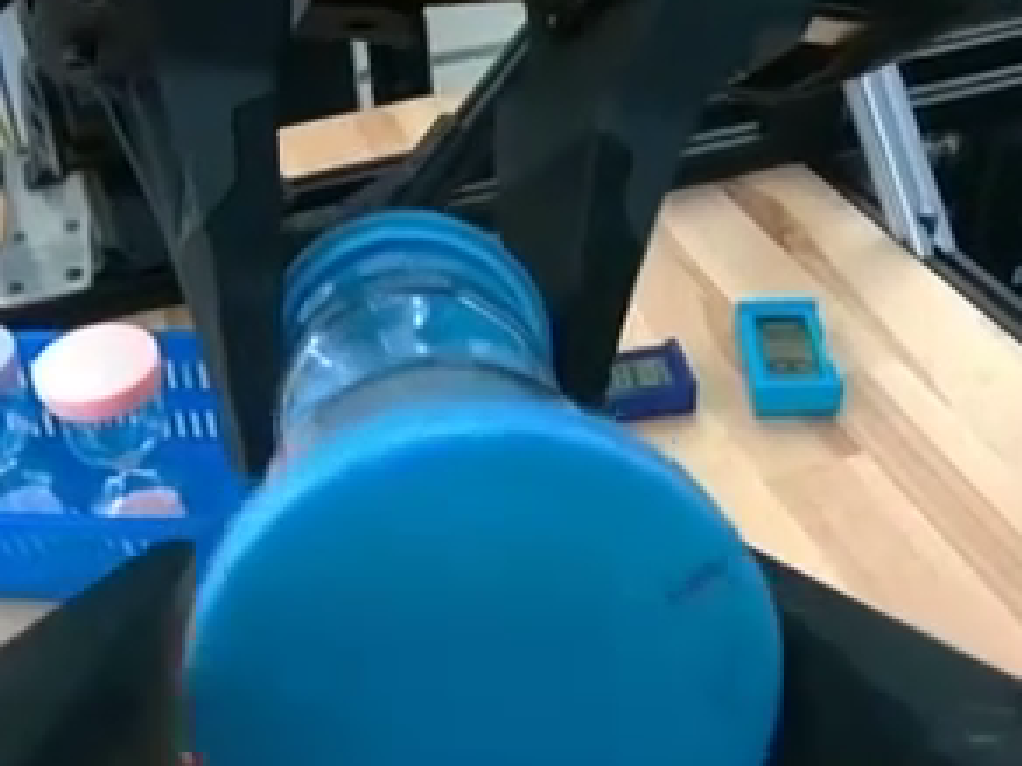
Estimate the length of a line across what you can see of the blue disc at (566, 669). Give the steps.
Physical size ≈ 4.3 cm
Edge pixels: (187, 669), (778, 669)
Size in the image = 778 - 187 = 591 px
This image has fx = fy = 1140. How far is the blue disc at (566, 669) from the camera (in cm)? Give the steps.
Depth = focal length · physical size / size in the image = 1140 · 4.3 / 591 = 8.3 cm
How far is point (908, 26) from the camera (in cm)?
18.9
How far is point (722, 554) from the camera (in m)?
0.081
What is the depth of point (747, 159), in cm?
62.8
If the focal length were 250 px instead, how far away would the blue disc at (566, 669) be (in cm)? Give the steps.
Depth = focal length · physical size / size in the image = 250 · 4.3 / 591 = 1.8 cm
